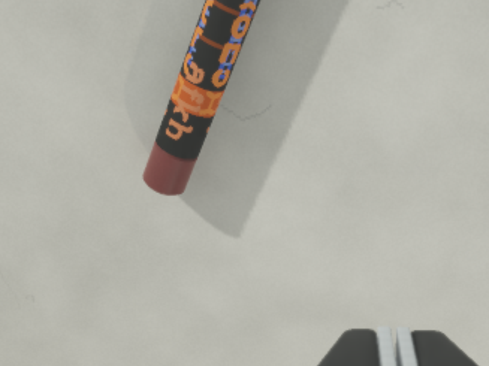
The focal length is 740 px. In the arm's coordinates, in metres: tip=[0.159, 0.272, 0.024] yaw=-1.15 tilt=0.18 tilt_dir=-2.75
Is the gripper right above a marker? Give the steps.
Marker: pixel (219, 38)
Where the gripper would land: (367, 84)
Error right in the image ≈ -0.041 m
Error up in the image ≈ 0.017 m
Image right, in the arm's axes = (cos(yaw), sin(yaw)) = (cos(-1.15), sin(-1.15)) = (0.408, -0.913)
Image up, in the arm's axes = (-sin(yaw), cos(yaw)) = (0.913, 0.408)
Move = error right × image right + error up × image up = -0.041 × (0.408, -0.913) + 0.017 × (0.913, 0.408) = (-0.001, 0.044) m
Target = tip + move = (0.159, 0.272) + (-0.001, 0.044) = (0.158, 0.316) m
Length of the move = √((-0.001)² + 0.044²) = 0.044 m
Lined up (within 0.02 m)? 0.044 ≥ 0.02, so no
